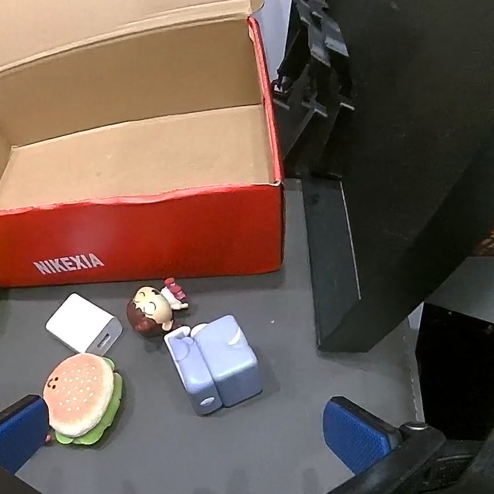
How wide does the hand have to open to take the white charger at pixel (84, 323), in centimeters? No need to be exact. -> 4 centimeters, roughly.
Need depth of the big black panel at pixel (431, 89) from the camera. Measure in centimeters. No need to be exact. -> Maybe 19 centimeters.
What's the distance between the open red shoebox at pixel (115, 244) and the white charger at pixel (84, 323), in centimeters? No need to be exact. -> It's about 7 centimeters.
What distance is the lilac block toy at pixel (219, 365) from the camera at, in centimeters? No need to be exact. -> 25 centimeters.
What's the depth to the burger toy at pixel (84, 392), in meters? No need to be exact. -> I'd say 0.27 meters.
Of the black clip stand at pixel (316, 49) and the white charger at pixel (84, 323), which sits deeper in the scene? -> The farther one is the white charger.
